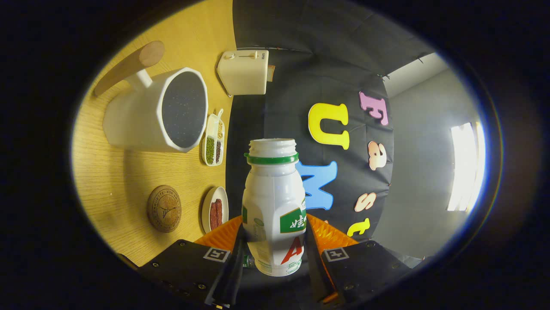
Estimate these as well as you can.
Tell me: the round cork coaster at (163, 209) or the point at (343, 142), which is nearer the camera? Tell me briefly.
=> The round cork coaster at (163, 209) is in front.
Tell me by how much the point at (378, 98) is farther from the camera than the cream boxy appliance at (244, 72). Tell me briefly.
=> Roughly 59.1 cm farther from the camera.
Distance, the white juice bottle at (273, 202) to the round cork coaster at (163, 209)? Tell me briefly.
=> 22.4 cm
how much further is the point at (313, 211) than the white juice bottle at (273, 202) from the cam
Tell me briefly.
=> by 74.6 cm
